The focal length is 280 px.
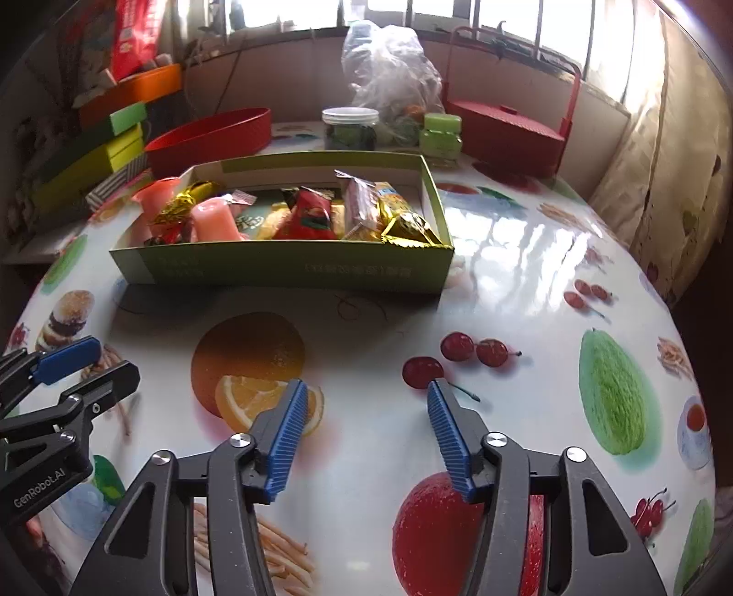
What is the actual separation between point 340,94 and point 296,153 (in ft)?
1.287

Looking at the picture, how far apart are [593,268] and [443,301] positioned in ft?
0.571

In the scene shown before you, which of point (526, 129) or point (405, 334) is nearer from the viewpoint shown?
point (405, 334)

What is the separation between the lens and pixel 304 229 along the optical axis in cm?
15.9

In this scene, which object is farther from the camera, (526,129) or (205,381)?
(526,129)

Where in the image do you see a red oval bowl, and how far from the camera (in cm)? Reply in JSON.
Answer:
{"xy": [211, 133], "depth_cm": 27.0}

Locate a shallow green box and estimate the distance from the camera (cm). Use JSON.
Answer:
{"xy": [284, 268], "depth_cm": 15.9}

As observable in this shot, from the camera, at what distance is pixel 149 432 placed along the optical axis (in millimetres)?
107

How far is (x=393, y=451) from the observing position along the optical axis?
0.372 feet

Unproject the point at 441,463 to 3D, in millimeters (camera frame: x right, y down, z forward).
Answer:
(34, 67, 109)

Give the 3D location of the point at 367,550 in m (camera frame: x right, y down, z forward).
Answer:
(0.001, 0.097, 0.084)

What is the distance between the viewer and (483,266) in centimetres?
19.1

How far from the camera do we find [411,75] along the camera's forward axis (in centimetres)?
30.8

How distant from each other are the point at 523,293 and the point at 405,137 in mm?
312

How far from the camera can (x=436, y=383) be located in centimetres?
11.4

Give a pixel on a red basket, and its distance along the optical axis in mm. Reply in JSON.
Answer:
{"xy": [509, 131], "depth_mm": 301}

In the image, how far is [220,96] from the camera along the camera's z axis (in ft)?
1.529

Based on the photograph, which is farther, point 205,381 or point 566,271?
point 566,271

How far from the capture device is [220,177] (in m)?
0.249

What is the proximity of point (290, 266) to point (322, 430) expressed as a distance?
92mm
